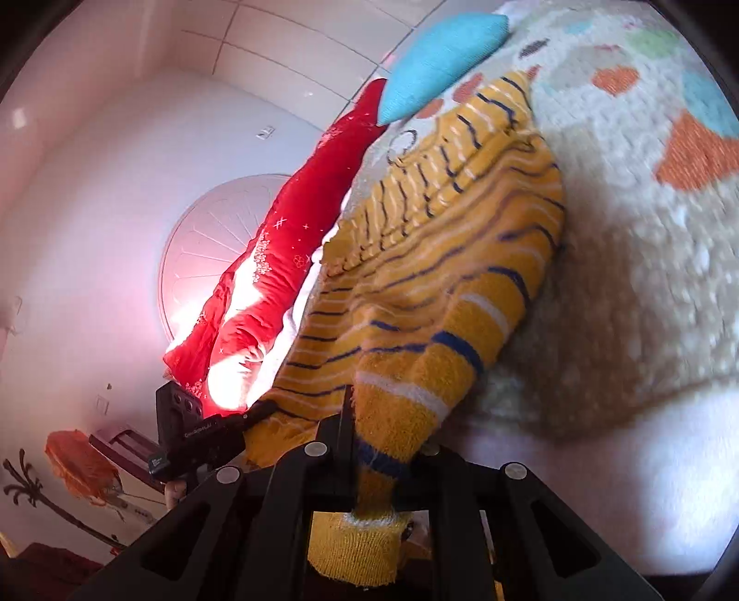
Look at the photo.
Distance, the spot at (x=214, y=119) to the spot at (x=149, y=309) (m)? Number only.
1.62
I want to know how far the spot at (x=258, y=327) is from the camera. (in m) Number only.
0.70
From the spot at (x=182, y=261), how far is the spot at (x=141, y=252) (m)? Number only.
0.29
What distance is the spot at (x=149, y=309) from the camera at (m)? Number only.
1.22
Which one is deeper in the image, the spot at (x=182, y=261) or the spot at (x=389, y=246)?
spot at (x=182, y=261)
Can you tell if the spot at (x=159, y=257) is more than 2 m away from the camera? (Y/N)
N.
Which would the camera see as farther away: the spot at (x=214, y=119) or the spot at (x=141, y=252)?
spot at (x=214, y=119)
